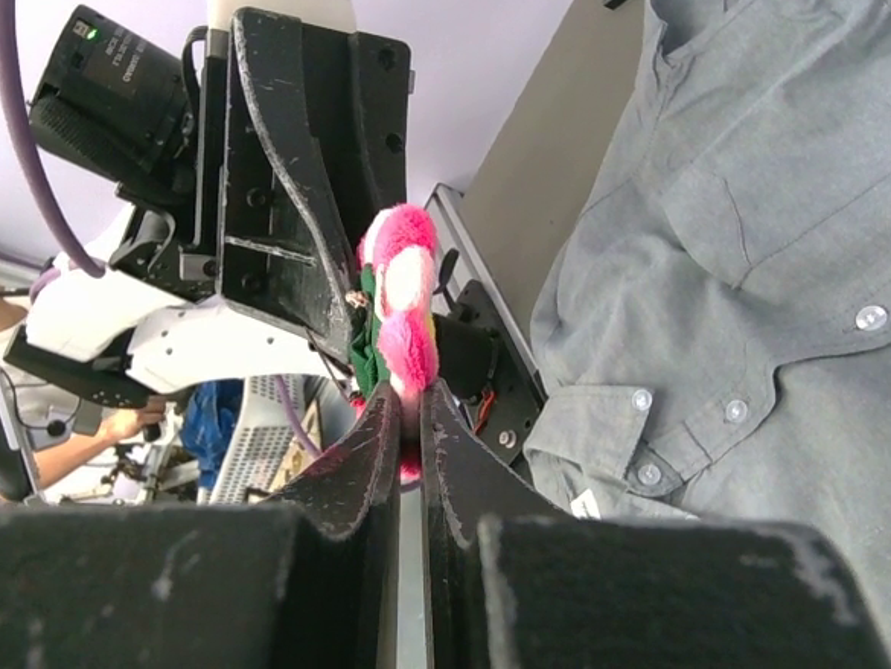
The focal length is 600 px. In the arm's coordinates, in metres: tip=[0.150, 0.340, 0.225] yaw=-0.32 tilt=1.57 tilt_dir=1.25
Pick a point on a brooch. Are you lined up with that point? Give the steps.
Brooch: at (404, 304)
Going straight down, the gripper lands at: (863, 531)
Error right in the picture: about 0.022 m, ignoring height (the point only appears left of the landing spot because of the viewpoint)
Error up in the picture: about 0.005 m
Picture right, in the arm's axes = (cos(yaw), sin(yaw)) = (cos(-0.32), sin(-0.32)) = (0.949, -0.315)
Picture up, in the arm's axes = (-sin(yaw), cos(yaw)) = (0.315, 0.949)
Move = error right * picture right + error up * picture up = 0.022 * (0.949, -0.315) + 0.005 * (0.315, 0.949) = (0.022, -0.002) m
Goal = tip + move = (0.150, 0.340) + (0.022, -0.002) = (0.172, 0.338) m
Length of the move = sqrt(0.022^2 + (-0.002)^2) = 0.022 m
Lined up (within 0.02 m)? 0.022 >= 0.02, so no
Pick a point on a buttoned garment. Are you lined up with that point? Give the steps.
Buttoned garment: at (763, 243)
Going straight down, the gripper lands at: (863, 531)
Error right in the picture: about 0.021 m, ignoring height (the point only appears left of the landing spot because of the viewpoint)
Error up in the picture: about 0.137 m
Picture right, in the arm's axes = (cos(yaw), sin(yaw)) = (cos(-0.32), sin(-0.32)) = (0.949, -0.315)
Picture up, in the arm's axes = (-sin(yaw), cos(yaw)) = (0.315, 0.949)
Move = error right * picture right + error up * picture up = 0.021 * (0.949, -0.315) + 0.137 * (0.315, 0.949) = (0.063, 0.123) m
Goal = tip + move = (0.150, 0.340) + (0.063, 0.123) = (0.213, 0.463) m
Length of the move = sqrt(0.063^2 + 0.123^2) = 0.138 m
Lined up (within 0.02 m)? 0.138 >= 0.02, so no
